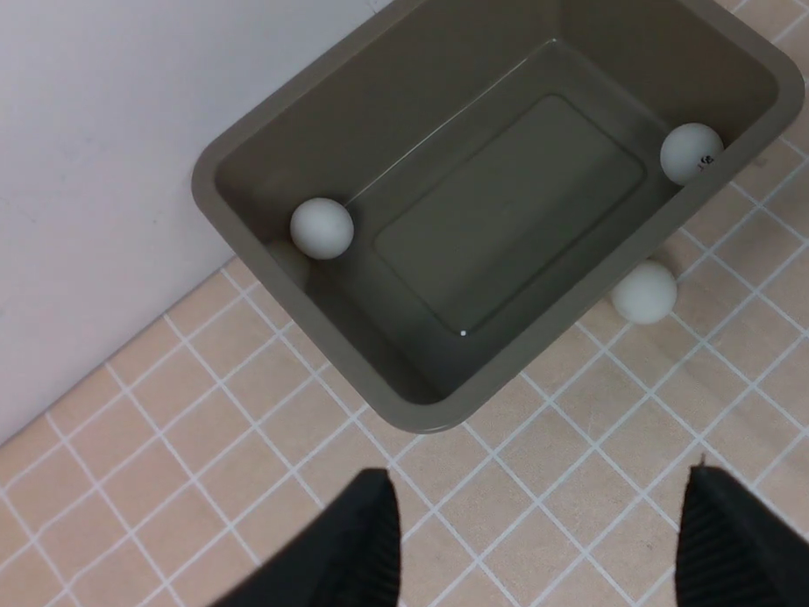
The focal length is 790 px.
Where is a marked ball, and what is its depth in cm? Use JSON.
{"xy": [691, 153], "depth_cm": 49.1}
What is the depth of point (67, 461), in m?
0.48
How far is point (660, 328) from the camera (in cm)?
50.2
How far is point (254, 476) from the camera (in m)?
0.47
